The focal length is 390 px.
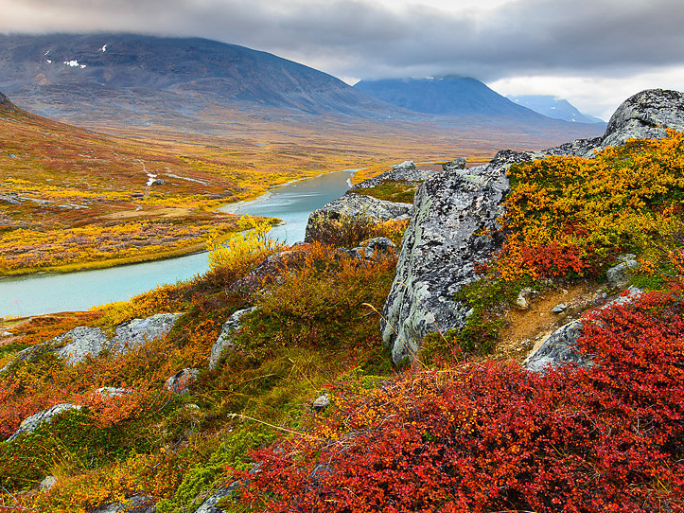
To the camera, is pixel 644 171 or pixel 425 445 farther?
pixel 644 171

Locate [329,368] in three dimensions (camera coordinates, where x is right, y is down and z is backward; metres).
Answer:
(-0.23, 2.66, -9.18)

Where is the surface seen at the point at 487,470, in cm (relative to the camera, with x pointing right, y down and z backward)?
(134, 195, -335)

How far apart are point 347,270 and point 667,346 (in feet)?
32.5

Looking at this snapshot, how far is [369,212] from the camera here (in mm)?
28267

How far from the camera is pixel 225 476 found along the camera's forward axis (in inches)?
210

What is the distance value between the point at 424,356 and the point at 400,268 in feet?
12.3

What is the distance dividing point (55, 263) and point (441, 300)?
176 feet

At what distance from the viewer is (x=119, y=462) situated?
7245 millimetres

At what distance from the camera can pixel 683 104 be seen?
14.1 metres

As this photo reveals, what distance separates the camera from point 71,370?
13.7m

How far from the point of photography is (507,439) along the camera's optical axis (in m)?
3.51

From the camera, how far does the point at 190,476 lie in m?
5.90

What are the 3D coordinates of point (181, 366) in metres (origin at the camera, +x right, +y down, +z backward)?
(-4.45, 3.14, -11.52)

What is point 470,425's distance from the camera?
12.2 feet

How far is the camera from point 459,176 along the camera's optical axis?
34.4 ft

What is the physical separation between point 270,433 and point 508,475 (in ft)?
13.3

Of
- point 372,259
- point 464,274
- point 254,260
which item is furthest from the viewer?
point 254,260

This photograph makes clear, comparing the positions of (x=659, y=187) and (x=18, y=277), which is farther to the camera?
(x=18, y=277)

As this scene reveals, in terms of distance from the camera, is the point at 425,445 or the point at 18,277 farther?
the point at 18,277

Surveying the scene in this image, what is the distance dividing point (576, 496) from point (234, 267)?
16.6 metres

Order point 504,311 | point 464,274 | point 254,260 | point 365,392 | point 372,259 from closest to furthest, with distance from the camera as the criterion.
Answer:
point 365,392 → point 504,311 → point 464,274 → point 372,259 → point 254,260

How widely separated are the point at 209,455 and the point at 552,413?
5457 mm
